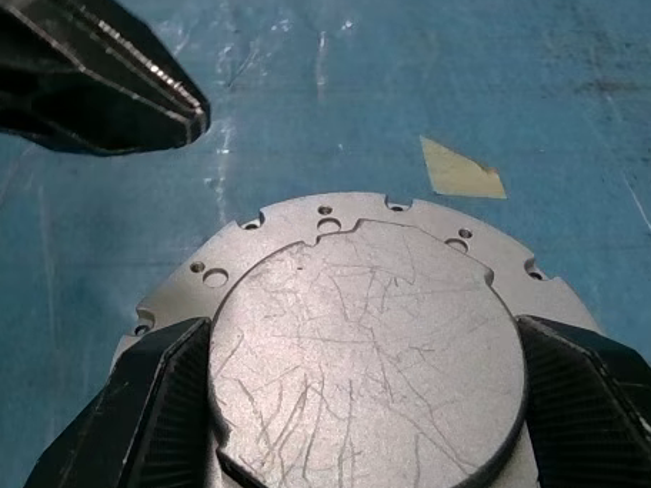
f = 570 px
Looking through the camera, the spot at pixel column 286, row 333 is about 95 millimeters away.
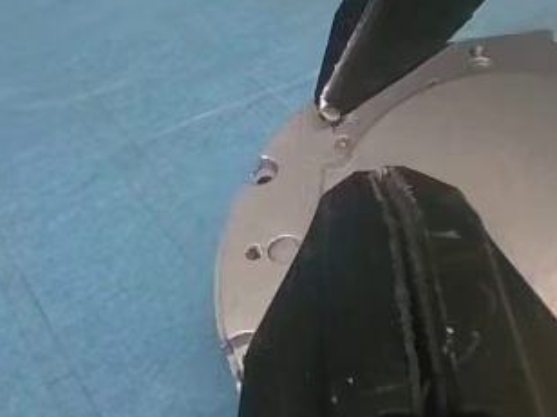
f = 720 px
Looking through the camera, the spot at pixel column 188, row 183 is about 176 millimeters away.
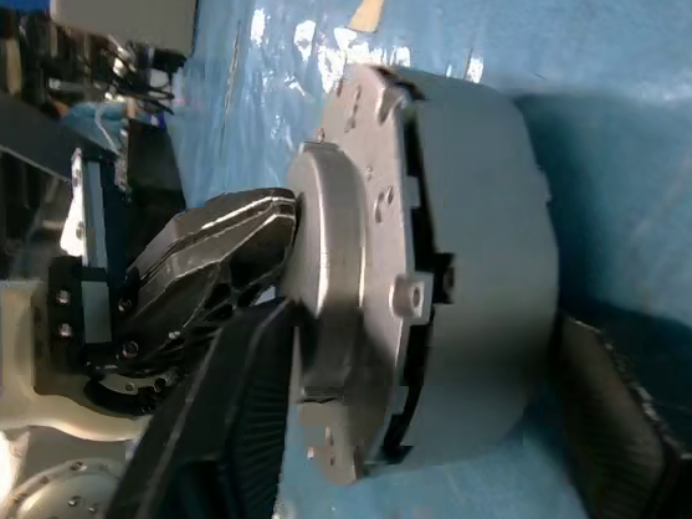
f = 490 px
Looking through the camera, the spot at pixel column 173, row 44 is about 666 millimeters away.
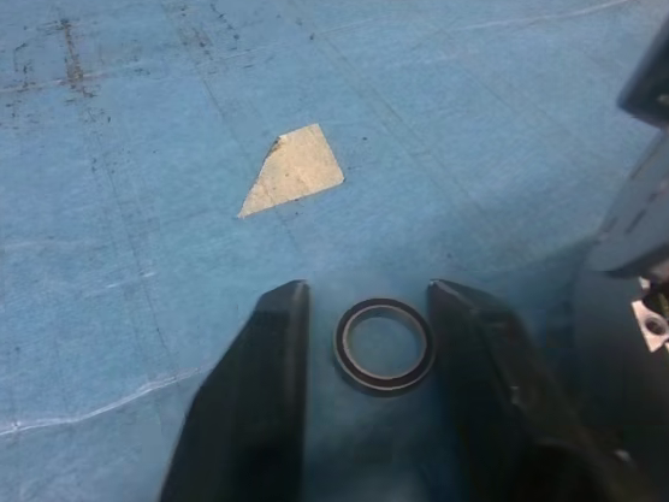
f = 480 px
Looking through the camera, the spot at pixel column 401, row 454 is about 85 millimeters away.
